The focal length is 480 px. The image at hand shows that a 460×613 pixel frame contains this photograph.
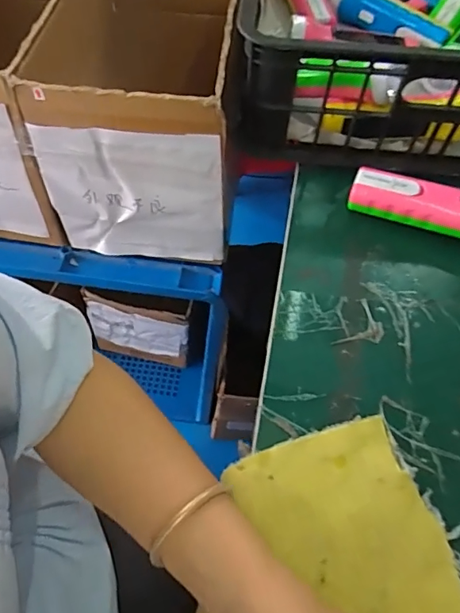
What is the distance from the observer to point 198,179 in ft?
1.69

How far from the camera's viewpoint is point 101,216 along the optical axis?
23.15 inches

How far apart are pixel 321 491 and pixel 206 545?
0.11 m

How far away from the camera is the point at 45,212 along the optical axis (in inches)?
23.64

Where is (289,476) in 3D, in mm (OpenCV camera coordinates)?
(42, 119, 349)

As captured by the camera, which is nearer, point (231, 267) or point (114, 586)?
point (114, 586)

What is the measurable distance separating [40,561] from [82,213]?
385mm

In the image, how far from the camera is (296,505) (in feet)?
1.12

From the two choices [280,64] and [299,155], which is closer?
[280,64]

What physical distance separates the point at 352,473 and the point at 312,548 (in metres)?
0.06

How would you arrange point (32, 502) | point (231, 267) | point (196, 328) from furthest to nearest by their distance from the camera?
point (196, 328) → point (231, 267) → point (32, 502)

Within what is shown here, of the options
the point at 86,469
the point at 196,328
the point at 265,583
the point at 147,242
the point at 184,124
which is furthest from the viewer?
the point at 196,328

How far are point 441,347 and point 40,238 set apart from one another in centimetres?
51.0

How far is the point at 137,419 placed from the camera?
32.1 cm

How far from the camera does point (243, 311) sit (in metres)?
0.94

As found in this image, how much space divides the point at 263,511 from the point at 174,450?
0.09m

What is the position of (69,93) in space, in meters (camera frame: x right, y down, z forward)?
(-0.155, -0.206, 0.439)

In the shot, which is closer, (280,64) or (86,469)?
(86,469)

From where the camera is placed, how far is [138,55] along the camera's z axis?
76.9 cm

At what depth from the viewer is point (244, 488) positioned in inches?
13.63

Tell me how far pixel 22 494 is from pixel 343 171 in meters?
0.42

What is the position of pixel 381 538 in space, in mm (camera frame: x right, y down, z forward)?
(99, 152, 331)

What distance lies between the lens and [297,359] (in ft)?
1.31
